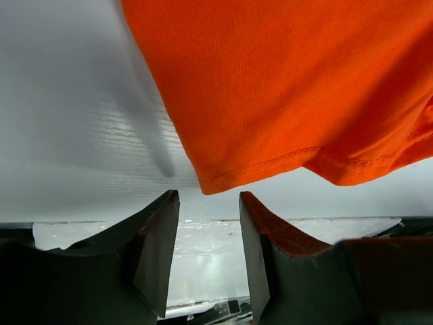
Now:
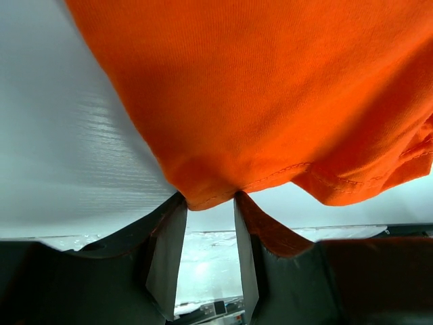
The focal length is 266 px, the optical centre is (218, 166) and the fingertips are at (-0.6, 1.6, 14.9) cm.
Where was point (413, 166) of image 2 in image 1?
[421, 147]
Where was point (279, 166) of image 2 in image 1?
[290, 149]
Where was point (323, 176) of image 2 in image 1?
[333, 158]
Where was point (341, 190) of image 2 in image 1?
[352, 170]
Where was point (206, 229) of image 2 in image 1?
[223, 217]
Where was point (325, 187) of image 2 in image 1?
[337, 169]
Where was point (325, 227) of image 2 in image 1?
[338, 218]
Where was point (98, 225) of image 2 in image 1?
[108, 211]
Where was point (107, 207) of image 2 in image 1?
[118, 193]
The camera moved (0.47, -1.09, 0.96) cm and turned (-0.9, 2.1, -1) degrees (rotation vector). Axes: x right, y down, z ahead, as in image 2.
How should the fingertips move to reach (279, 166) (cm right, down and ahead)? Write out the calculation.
Match in image 1: (290, 149)
Lens distortion: small
Corrected for the turn = (290, 149) rotated by (0.9, -2.1, 1) degrees = (280, 146)
Parallax in y = 146 - 166 = -20 px
Pixels from centre = 146 - 166 = -20 px
Depth = (focal length * move down - pixels from centre * move ahead) / parallax = (266 * (-1.09) - (-20) * 0.96) / (-20) = (-289.94 - (-19.2)) / (-20) = -270.74 / (-20) = 13.5 cm
Right of the camera = (x - centre x) * depth / focal length = (279 - 218) * 13.5 / 266 = 3.1 cm
Down from the camera = (y - centre y) * depth / focal length = (166 - 166) * 13.5 / 266 = 0.0 cm
From the fingertips = (right, down, depth) - fingertips = (3.1, 0.0, 13.5) - (-0.6, 1.6, 14.9) = (3.7, -1.6, -1.4) cm
Between the fingers? no
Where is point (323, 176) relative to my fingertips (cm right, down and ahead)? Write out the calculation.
Match in image 1: (333, 158)
Lens distortion: small
Corrected for the turn = (333, 158) rotated by (0.9, -2.1, 1) degrees = (322, 156)
Parallax in y = 156 - 176 = -20 px
Pixels from centre = 156 - 166 = -10 px
Depth = (focal length * move down - pixels from centre * move ahead) / parallax = (266 * (-1.09) - (-10) * 0.96) / (-20) = (-289.94 - (-9.6)) / (-20) = -280.34 / (-20) = 14.0 cm
Right of the camera = (x - centre x) * depth / focal length = (323 - 218) * 14.0 / 266 = 5.5 cm
Down from the camera = (y - centre y) * depth / focal length = (176 - 166) * 14.0 / 266 = 0.5 cm
From the fingertips = (right, down, depth) - fingertips = (5.5, 0.5, 14.0) - (-0.6, 1.6, 14.9) = (6.1, -1.1, -0.9) cm
Between the fingers? no
